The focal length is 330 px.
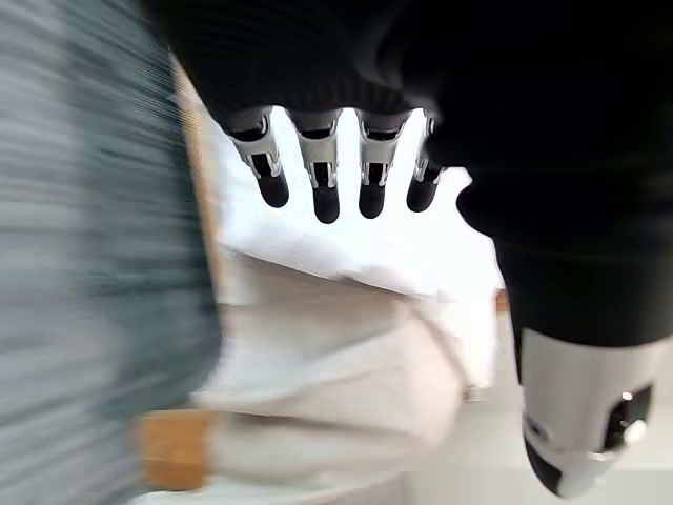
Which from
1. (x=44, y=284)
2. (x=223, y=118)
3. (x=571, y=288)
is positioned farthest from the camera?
(x=44, y=284)

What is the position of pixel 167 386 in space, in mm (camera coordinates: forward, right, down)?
(650, -346, 227)

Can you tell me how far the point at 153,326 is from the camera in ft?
2.15

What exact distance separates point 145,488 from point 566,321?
2.411 ft

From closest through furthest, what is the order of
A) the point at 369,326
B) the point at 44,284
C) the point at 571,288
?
1. the point at 571,288
2. the point at 369,326
3. the point at 44,284

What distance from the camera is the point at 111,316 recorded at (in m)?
0.59

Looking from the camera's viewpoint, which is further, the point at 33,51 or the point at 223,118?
the point at 33,51

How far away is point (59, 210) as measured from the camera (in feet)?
1.88

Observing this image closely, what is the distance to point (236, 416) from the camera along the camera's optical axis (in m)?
0.48

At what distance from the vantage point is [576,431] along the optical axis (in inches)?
2.84

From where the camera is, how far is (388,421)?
1.407 ft

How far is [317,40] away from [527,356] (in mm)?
78

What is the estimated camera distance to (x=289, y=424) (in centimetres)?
45.5

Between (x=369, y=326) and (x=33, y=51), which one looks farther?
(x=33, y=51)

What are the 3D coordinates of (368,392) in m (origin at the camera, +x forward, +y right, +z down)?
(0.423, 0.032, 0.156)

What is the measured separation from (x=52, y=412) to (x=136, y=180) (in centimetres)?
46.4

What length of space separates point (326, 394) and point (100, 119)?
0.72m

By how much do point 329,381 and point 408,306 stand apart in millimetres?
139

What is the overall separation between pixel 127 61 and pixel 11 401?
2.394 feet

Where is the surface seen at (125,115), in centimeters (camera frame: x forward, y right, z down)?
(72.5, -47.9, -34.3)

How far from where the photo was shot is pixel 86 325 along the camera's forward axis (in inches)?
21.75

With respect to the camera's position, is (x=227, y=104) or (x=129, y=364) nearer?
(x=227, y=104)

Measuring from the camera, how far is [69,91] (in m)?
0.64
